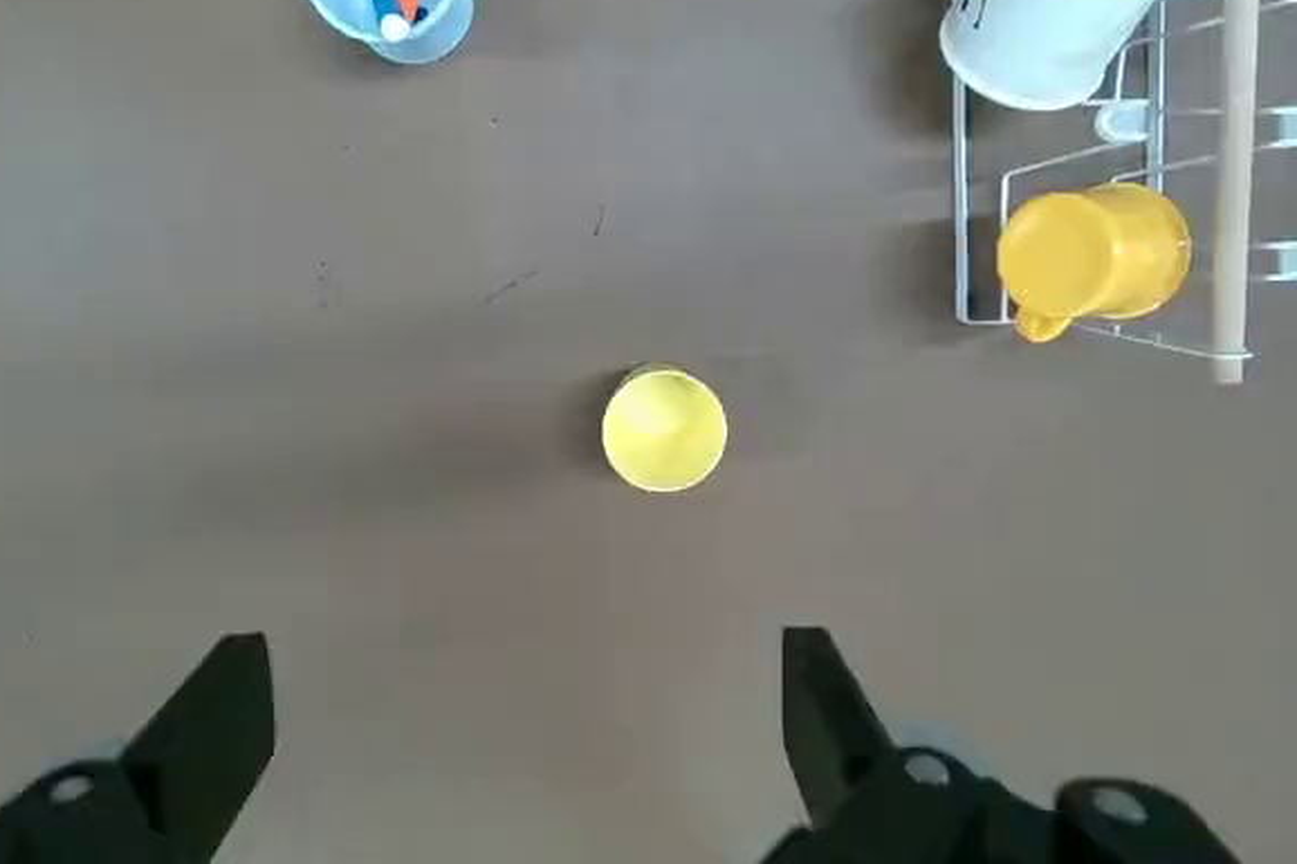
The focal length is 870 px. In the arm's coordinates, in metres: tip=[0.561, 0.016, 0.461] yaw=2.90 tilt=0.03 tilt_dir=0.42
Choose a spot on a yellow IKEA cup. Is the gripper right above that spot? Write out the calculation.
Yellow IKEA cup: pixel (663, 429)
Going straight down, the gripper lands at: (586, 320)
Offset right in the image ≈ 0.049 m
Offset up in the image ≈ -0.059 m
Image right, in the arm's axes = (cos(yaw), sin(yaw)) = (cos(2.90), sin(2.90)) = (-0.971, 0.239)
Image up, in the arm's axes = (-sin(yaw), cos(yaw)) = (-0.239, -0.971)
Move = offset right × image right + offset up × image up = 0.049 × (-0.971, 0.239) + (-0.059) × (-0.239, -0.971) = (-0.033, 0.069) m
New position = tip + move = (0.561, 0.016) + (-0.033, 0.069) = (0.528, 0.085) m
Length of the move = √((-0.033)² + 0.069²) = 0.076 m
Lined up (within 0.02 m)? 0.076 ≥ 0.02, so no
